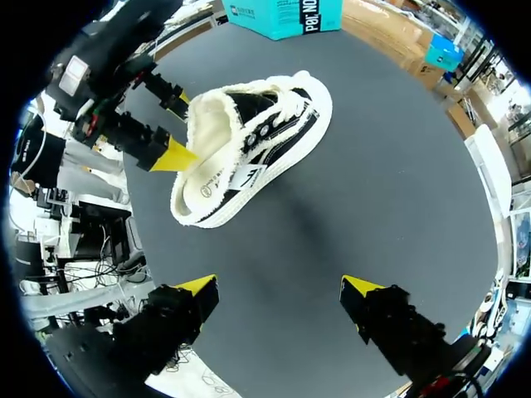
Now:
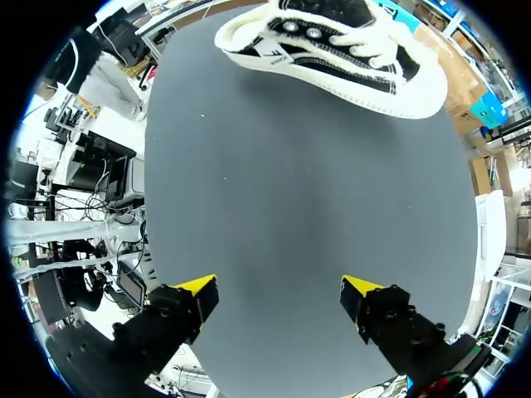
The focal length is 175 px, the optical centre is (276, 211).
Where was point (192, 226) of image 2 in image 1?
[191, 263]
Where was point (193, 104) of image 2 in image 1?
hidden
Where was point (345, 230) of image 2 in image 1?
[341, 219]
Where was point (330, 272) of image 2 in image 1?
[341, 267]
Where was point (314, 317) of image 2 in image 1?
[341, 318]
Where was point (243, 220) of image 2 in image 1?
[236, 242]
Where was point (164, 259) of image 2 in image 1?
hidden
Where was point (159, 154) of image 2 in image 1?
[144, 204]
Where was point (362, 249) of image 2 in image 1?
[365, 232]
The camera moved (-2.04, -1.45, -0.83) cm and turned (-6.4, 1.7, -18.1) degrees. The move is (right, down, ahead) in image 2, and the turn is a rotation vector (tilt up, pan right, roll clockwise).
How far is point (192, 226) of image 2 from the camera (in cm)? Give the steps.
Same point in image 1: (191, 263)
Lens distortion: too large to triangulate
Depth ~ 23.2 cm
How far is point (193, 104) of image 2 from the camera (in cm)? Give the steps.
Same point in image 1: hidden, so can't triangulate
Depth ~ 24.2 cm
